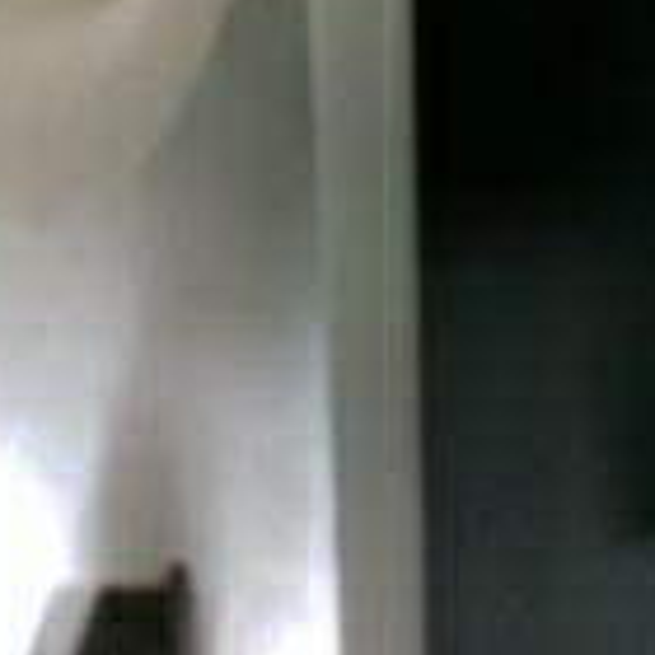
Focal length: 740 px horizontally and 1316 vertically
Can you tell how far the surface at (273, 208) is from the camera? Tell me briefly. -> The surface at (273, 208) sits 90 mm from the camera.
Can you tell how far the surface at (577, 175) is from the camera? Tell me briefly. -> The surface at (577, 175) sits 88 mm from the camera.
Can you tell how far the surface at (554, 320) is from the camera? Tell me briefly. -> The surface at (554, 320) sits 92 mm from the camera.
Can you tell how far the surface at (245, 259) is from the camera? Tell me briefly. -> The surface at (245, 259) sits 92 mm from the camera.
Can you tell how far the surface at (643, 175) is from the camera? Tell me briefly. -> The surface at (643, 175) sits 88 mm from the camera.
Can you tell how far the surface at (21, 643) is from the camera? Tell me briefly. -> The surface at (21, 643) sits 105 mm from the camera.
